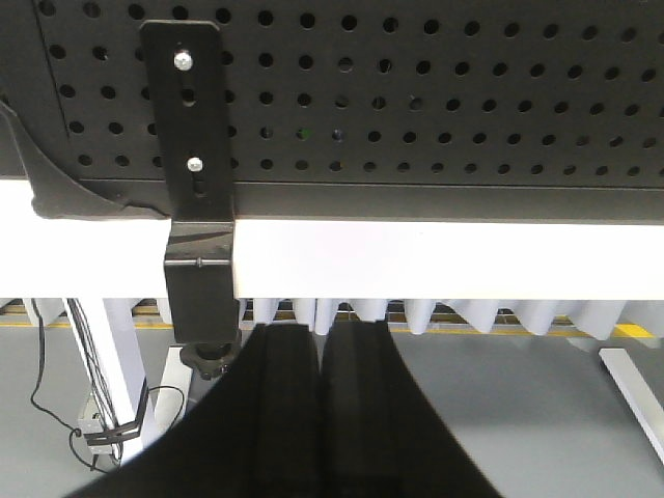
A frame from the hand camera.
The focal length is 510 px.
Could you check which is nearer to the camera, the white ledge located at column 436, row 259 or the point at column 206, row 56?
point at column 206, row 56

